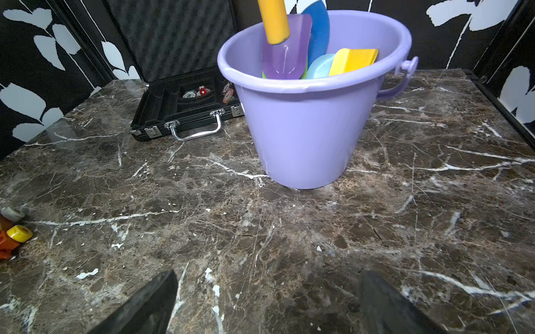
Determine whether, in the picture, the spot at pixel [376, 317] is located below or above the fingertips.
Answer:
below
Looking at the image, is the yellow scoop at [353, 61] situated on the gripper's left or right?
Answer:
right
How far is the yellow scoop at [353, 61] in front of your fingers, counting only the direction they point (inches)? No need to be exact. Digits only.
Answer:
9
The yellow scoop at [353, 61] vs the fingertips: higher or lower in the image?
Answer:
higher
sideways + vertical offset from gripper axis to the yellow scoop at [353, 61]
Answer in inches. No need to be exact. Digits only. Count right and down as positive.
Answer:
[5, -4]
